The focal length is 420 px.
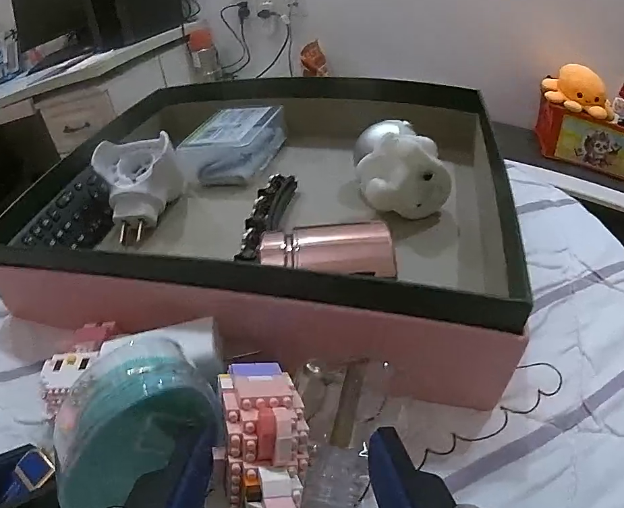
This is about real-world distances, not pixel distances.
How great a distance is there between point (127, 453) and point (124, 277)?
7.8cm

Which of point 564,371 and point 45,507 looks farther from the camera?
point 564,371

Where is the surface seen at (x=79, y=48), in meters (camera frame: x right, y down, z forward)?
(-0.824, -0.809, 1.238)

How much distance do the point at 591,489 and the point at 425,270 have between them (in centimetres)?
13.5

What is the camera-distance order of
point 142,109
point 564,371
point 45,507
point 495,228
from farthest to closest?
point 142,109, point 495,228, point 564,371, point 45,507

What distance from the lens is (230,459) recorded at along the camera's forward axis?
0.101 metres

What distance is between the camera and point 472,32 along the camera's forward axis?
1.058 meters

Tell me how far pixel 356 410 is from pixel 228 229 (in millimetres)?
150

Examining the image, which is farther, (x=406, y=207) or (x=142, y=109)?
(x=142, y=109)

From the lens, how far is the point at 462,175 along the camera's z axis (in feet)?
0.949

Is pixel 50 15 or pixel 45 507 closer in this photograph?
pixel 45 507

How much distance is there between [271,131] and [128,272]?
0.621ft

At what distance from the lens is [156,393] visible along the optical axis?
105mm

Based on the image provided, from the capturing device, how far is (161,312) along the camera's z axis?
6.46 inches

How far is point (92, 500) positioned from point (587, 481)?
0.180 meters

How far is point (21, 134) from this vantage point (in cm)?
187.0

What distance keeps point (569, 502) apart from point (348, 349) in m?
0.107

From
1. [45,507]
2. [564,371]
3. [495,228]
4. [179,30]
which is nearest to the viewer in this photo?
[45,507]

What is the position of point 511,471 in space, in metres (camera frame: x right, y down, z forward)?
(0.077, 0.077, 0.128)

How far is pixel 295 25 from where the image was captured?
1.219m

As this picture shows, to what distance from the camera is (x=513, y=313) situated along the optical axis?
121mm

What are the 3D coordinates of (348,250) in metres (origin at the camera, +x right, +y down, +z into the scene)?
(0.014, -0.001, 0.158)

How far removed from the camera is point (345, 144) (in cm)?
33.0
